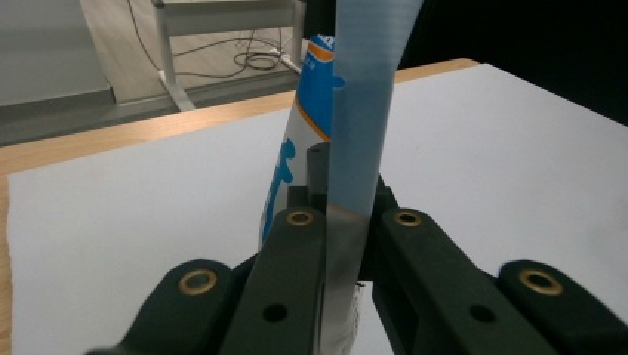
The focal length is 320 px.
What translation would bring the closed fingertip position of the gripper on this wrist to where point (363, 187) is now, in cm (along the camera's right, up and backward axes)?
(0.2, 0.0, 3.2)

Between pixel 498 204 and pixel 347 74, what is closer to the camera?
pixel 347 74

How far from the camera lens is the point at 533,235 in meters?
0.285

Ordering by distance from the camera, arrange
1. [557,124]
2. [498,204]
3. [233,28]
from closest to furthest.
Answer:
[498,204]
[557,124]
[233,28]

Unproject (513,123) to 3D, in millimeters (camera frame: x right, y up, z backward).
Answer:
(277, 76, -445)

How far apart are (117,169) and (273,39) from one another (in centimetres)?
232.3

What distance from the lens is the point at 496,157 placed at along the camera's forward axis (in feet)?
1.229

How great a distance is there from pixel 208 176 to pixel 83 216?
95mm

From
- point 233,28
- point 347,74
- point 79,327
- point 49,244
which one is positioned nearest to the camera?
point 347,74

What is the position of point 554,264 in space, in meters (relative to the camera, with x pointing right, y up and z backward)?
(0.199, -0.071, -0.264)

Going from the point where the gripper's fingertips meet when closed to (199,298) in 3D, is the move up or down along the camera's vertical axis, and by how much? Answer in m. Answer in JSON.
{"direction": "down", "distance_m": 0.019}

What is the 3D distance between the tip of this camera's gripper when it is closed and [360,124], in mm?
41

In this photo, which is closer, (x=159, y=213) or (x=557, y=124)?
(x=159, y=213)

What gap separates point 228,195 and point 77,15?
1.410m

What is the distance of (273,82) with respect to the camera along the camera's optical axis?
1.942 meters

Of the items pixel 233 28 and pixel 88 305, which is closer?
pixel 88 305

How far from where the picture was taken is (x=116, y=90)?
1.601m

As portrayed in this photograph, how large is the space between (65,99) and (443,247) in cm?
177.6

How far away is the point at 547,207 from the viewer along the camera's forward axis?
31.8 centimetres

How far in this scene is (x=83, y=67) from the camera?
132.8cm

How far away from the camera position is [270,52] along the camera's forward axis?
7.357 feet

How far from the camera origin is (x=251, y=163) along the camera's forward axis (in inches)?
12.08

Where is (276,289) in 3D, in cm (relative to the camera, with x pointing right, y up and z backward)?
(-0.7, -2.0, -5.6)

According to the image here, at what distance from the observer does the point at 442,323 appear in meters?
0.050

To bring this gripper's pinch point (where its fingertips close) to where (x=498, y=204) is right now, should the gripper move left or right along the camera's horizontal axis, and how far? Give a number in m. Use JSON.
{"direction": "right", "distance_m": 0.169}

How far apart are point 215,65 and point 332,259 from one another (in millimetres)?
2129

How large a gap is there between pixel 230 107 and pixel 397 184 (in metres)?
0.233
